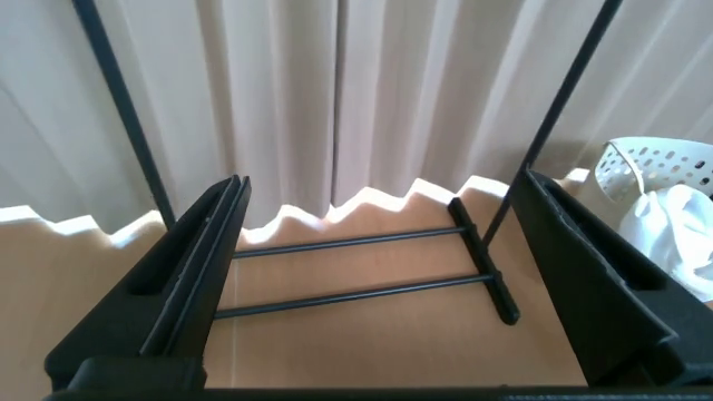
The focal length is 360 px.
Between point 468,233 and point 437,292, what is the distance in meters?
0.221

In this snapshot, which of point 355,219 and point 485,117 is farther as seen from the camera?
point 355,219

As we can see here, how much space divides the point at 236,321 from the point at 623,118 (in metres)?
1.233

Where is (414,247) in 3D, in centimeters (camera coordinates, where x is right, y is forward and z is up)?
(17.9, 104.3, -13.7)

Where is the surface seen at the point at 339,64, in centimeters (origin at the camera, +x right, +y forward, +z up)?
(-2.8, 77.8, 29.2)

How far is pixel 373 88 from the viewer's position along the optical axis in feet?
2.883

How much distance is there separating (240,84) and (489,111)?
0.623m

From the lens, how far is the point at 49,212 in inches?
38.81

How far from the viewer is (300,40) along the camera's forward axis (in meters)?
0.745

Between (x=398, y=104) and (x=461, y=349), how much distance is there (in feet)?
2.005

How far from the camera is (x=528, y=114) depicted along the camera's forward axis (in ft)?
3.347

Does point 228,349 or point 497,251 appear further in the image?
point 497,251

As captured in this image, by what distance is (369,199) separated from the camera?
1.162 meters

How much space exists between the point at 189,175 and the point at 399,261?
60.2 centimetres

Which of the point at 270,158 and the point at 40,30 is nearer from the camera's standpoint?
the point at 40,30

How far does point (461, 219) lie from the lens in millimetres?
1101

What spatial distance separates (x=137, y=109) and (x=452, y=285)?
866 mm

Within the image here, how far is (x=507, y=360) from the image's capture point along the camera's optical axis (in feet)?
2.740

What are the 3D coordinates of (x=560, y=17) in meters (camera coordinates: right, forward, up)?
(0.483, 0.833, 0.423)

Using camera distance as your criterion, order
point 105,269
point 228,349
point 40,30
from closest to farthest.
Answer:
point 40,30 → point 228,349 → point 105,269

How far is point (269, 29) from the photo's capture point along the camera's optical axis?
0.739 metres

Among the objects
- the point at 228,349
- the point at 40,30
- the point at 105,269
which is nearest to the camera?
the point at 40,30

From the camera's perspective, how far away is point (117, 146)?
855 millimetres
